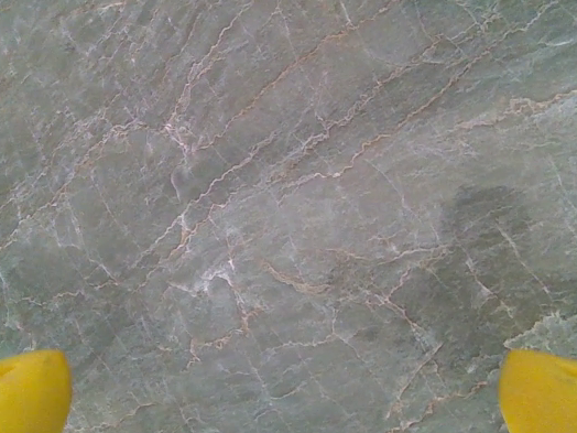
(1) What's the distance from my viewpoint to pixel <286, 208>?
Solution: Roughly 0.179 metres from the viewpoint.
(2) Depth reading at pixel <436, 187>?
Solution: About 0.155 metres.
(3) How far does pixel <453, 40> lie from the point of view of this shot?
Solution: It's 0.153 metres away.
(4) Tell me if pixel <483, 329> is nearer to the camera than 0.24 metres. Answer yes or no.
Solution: Yes
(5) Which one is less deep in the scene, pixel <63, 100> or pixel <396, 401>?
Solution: It looks like pixel <396, 401> is nearer.
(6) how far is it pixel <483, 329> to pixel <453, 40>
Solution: Around 0.103 metres, point to point.
